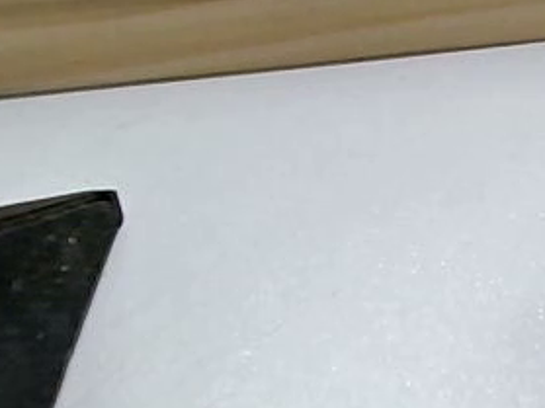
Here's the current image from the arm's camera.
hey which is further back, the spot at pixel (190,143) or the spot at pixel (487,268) the spot at pixel (190,143)
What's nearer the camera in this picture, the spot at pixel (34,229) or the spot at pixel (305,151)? the spot at pixel (34,229)
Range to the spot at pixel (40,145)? around 11.6 cm
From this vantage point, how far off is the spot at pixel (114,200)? around 10.2 cm
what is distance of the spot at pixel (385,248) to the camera around 9.3 cm
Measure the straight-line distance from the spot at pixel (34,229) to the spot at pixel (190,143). around 3.3 cm
